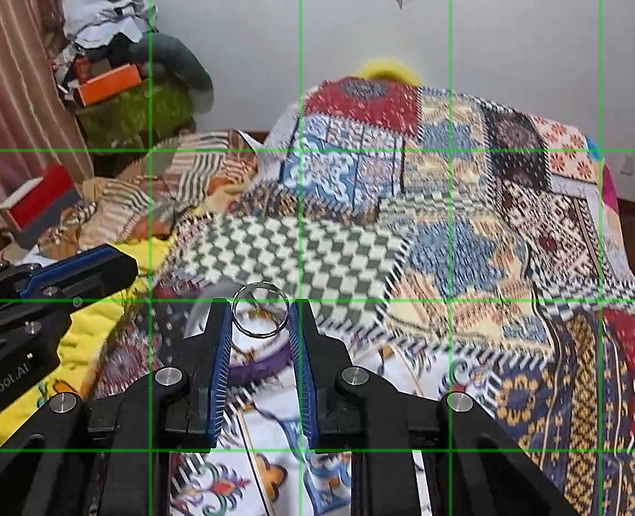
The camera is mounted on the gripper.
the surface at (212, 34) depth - 51.4 in
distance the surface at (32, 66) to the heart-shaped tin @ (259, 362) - 71.1 in
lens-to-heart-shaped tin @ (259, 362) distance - 10.6 in
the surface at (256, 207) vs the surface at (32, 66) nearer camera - The surface at (256, 207)
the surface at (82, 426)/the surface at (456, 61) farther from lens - The surface at (456, 61)
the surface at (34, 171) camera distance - 49.0 in
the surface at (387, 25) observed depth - 44.1 in
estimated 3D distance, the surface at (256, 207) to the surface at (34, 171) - 59.2 in
